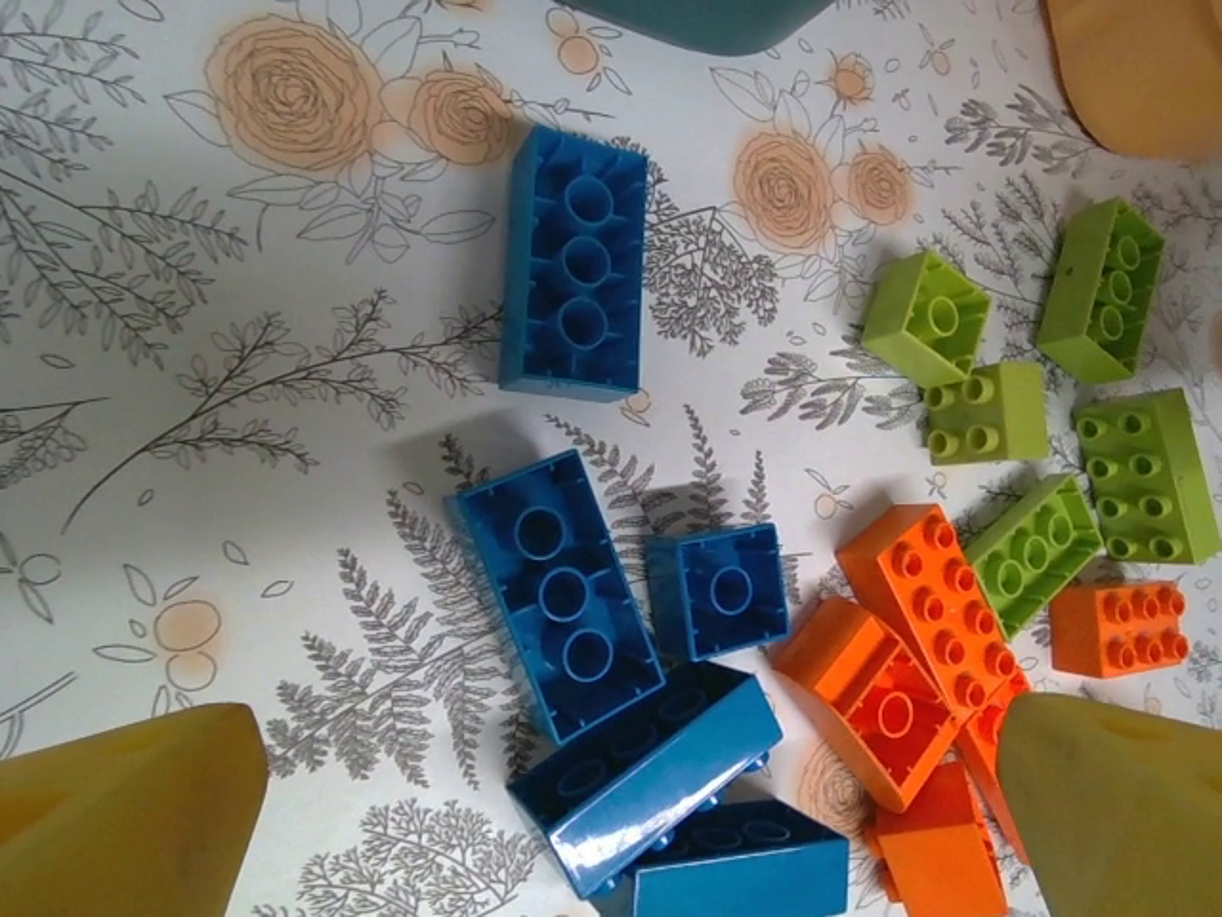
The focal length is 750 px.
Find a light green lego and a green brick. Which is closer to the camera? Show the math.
Light green lego: at (1138, 440), depth ≈ 27.4 cm
Green brick: at (927, 314), depth ≈ 23.7 cm
Compare the depths: 23.7 < 27.4
Closer: green brick
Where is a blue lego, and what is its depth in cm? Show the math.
Position in the image: (569, 339)
Endpoints: (506, 260), (639, 267)
Span in pixels = √((639 - 506)² + (267 - 260)²) = 133 px
Physical span ≈ 3.5 cm
Depth = focal length · physical span / span in pixels = 750 · 3.5 / 133 = 19.7 cm
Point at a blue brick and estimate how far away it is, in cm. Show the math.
Position in the image: (715, 581)
Endpoints: (651, 602), (783, 584)
Span in pixels = √((783 - 651)² + (602 - 584)²) = 133 px
Physical span ≈ 3.7 cm
Depth = focal length · physical span / span in pixels = 750 · 3.7 / 133 = 20.9 cm
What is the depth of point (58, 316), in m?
0.159
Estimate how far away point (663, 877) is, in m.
0.173
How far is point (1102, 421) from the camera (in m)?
0.283
